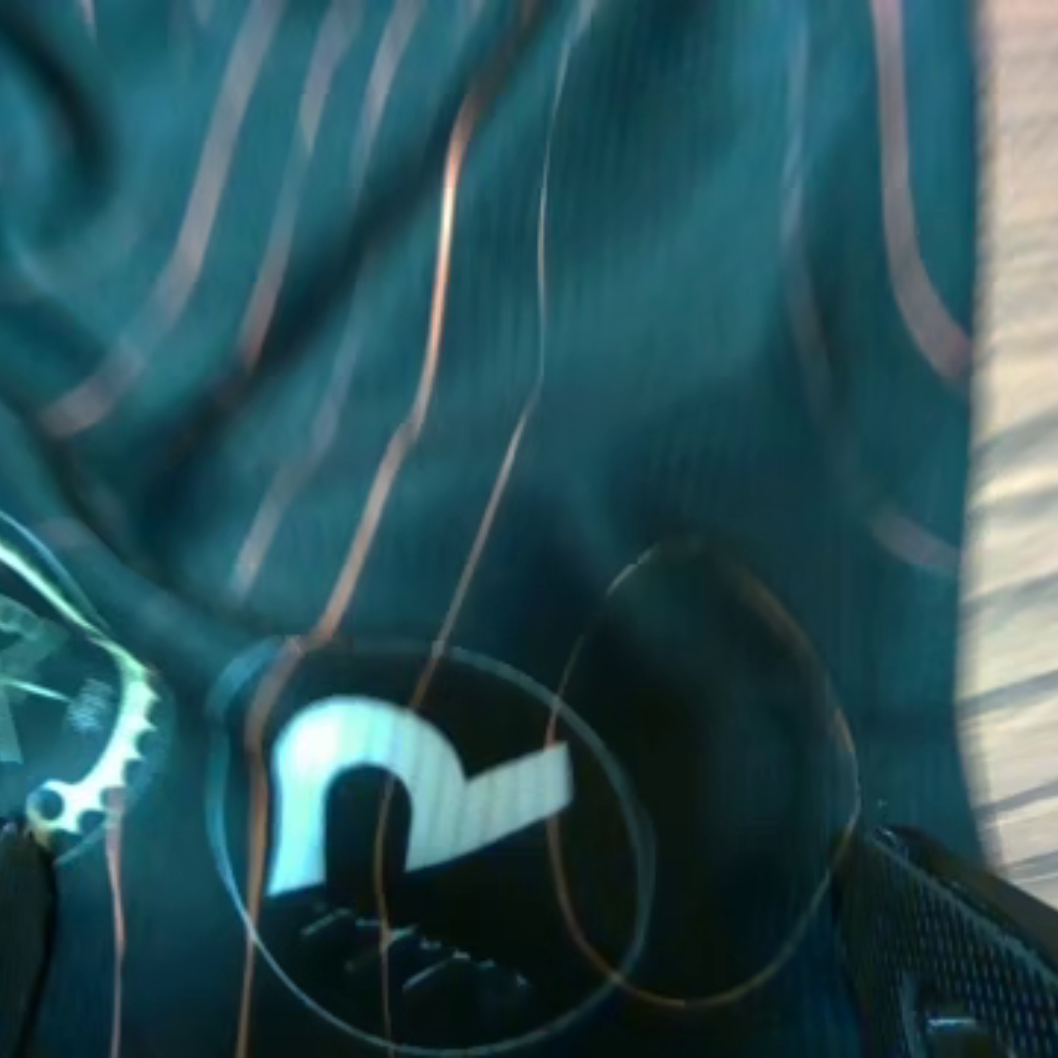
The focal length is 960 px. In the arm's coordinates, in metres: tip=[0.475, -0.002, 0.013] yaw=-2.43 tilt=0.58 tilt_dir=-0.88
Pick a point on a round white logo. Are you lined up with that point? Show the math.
Round white logo: at (389, 824)
Spot straight below the gripper: (438, 848)
Offset right in the picture: about -0.005 m
Offset up in the picture: about 0.003 m
Picture right, in the arm's axes = (cos(yaw), sin(yaw)) = (cos(-2.43), sin(-2.43)) = (-0.757, -0.653)
Picture up, in the arm's axes = (-sin(yaw), cos(yaw)) = (0.653, -0.757)
Move = offset right * picture right + offset up * picture up = -0.005 * (-0.757, -0.653) + 0.003 * (0.653, -0.757) = (0.006, 0.001) m
Target = tip + move = (0.475, -0.002) + (0.006, 0.001) = (0.481, -0.001) m
Length of the move = sqrt(0.006^2 + 0.001^2) = 0.006 m
Lined up (within 0.02 m)? 0.006 < 0.02, so yes
